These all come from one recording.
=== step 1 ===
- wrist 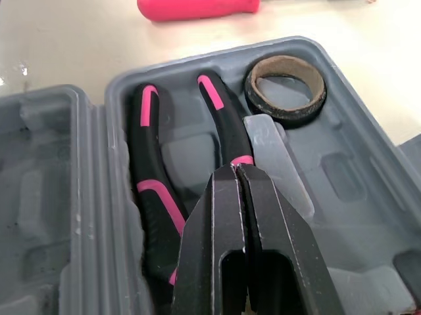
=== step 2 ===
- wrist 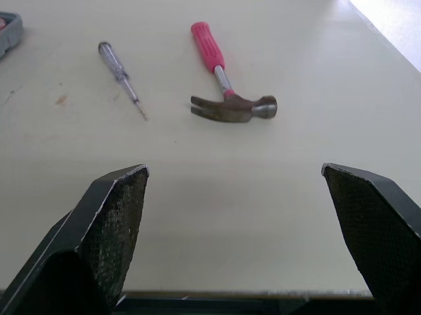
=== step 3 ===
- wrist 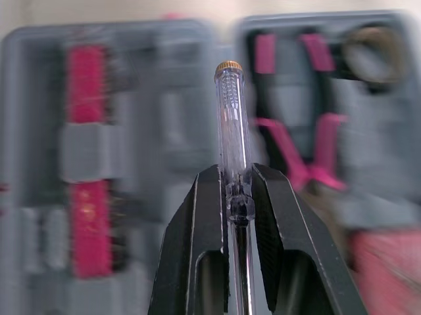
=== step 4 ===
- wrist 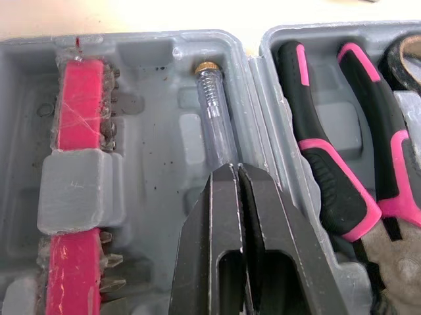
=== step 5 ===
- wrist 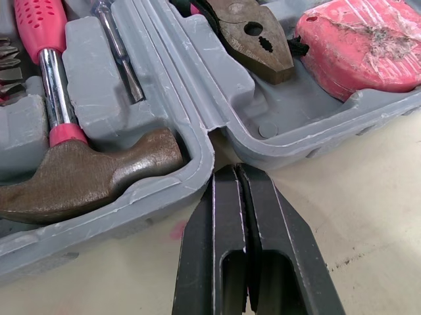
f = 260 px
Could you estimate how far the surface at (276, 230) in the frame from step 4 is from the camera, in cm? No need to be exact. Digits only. 6
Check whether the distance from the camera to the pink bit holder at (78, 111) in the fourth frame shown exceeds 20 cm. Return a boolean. False
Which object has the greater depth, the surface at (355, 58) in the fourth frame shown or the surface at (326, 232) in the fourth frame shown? surface at (355, 58) in the fourth frame shown
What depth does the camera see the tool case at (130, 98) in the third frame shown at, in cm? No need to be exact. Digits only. 14
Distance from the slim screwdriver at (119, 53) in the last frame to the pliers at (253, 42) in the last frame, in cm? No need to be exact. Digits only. 6
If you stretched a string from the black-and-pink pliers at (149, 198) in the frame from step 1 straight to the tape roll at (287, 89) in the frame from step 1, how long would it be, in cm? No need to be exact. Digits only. 9
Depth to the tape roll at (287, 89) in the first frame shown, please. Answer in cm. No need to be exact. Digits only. 14
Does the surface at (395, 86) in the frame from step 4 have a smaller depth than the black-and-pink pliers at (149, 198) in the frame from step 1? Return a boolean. False
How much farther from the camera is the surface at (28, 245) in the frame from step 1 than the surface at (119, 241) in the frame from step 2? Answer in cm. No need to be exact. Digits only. 3
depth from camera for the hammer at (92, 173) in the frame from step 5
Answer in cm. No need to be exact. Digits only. 8
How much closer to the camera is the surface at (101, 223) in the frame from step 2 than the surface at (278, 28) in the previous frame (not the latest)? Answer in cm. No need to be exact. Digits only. 6
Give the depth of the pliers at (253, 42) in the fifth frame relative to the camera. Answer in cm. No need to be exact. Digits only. 11
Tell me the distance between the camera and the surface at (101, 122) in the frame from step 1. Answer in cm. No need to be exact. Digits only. 12
